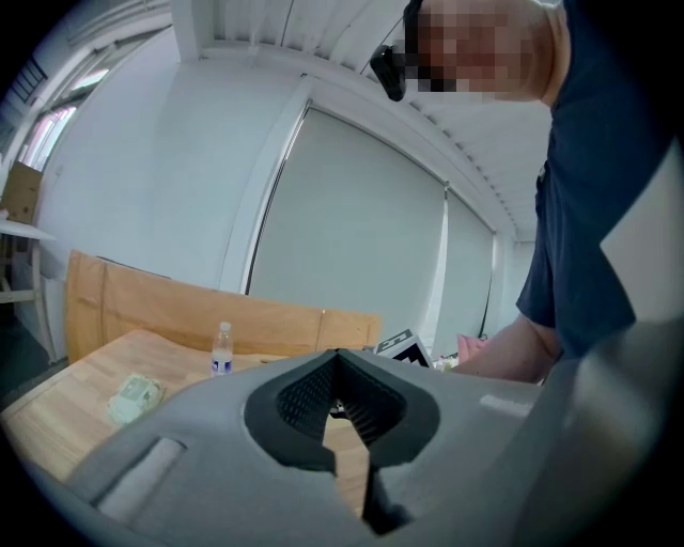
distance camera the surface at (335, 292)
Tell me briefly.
The scene depth at the surface at (335, 292) is 1.12 m.
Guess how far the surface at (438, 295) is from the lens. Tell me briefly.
The scene depth at the surface at (438, 295) is 1.58 m.
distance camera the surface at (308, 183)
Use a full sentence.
The estimated depth of the surface at (308, 183) from the camera is 1.03 m.
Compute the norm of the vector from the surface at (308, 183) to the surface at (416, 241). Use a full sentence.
The straight-line distance between the surface at (308, 183) and the surface at (416, 241) is 1.08 m.
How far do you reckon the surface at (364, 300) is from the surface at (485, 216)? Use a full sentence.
The real-world distance between the surface at (364, 300) and the surface at (485, 216) is approximately 2.56 m.
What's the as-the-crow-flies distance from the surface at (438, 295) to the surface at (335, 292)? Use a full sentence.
A string stretched from the surface at (438, 295) to the surface at (335, 292) would measure 1.19 m.
